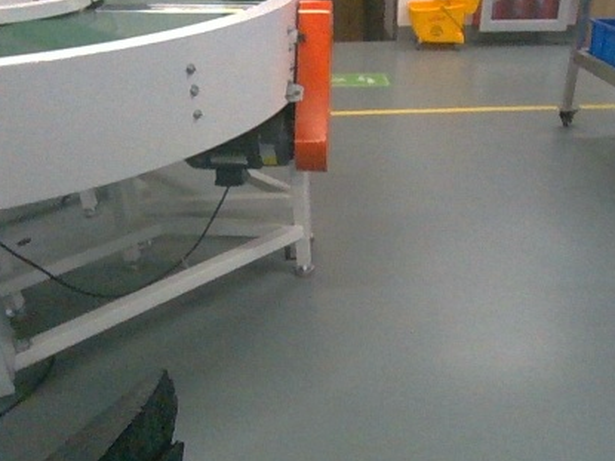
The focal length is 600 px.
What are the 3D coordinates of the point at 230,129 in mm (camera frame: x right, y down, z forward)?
(-162, -216, 1320)

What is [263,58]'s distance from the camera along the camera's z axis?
1.371 metres

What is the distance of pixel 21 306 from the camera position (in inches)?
72.77

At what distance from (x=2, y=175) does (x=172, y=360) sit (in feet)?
2.439

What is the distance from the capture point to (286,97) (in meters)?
1.538

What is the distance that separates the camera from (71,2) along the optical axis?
1578 mm

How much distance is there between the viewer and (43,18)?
4.971ft

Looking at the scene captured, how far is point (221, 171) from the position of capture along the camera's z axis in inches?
65.70

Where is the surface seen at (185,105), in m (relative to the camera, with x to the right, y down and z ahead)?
(-0.234, -0.243, 1.210)

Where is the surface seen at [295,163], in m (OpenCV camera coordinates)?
(-0.028, -0.175, 1.595)

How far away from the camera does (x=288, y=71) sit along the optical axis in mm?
1515

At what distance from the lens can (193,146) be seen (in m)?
1.249

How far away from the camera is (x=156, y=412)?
0.309 feet
